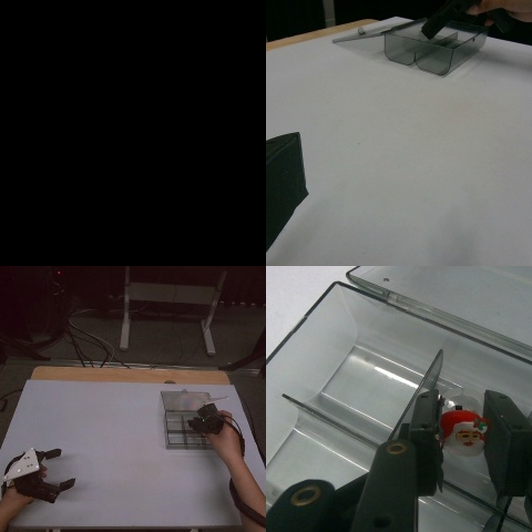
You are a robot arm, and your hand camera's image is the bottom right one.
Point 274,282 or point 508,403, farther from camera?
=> point 274,282
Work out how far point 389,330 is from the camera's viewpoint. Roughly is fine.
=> 16 cm
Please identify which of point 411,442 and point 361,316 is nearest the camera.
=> point 411,442
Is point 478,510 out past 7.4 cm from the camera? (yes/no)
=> yes
